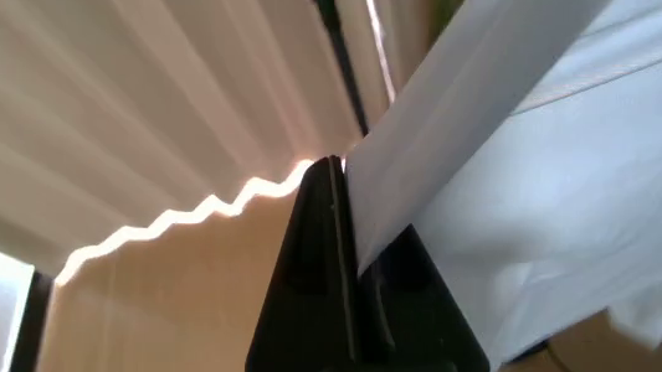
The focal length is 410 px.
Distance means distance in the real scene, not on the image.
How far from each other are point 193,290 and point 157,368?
9.84 inches

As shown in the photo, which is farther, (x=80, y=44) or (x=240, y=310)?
(x=240, y=310)

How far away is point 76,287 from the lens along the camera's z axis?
1382 millimetres

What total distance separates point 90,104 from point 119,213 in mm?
481

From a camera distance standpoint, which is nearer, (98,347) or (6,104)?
(6,104)

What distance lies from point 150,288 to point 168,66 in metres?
0.798

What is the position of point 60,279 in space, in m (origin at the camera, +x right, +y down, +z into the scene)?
(-0.998, 0.345, 1.419)

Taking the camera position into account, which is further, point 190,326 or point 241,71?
point 190,326

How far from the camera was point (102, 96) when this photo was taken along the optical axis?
0.855m

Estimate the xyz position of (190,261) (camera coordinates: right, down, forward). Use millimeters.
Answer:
(-464, 246, 1299)

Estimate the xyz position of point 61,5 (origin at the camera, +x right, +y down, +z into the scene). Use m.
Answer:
(-0.475, -0.318, 0.681)

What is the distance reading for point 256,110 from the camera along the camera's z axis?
974 mm

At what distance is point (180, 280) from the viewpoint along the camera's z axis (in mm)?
1278

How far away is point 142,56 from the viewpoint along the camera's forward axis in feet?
2.605

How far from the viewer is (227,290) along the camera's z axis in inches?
47.64

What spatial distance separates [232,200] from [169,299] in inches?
14.81

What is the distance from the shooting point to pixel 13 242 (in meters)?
1.260

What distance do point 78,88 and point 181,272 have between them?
2.224 feet

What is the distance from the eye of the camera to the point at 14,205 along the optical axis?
1.110 m

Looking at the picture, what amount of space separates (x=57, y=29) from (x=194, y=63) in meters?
0.249

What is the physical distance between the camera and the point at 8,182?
1.023 metres
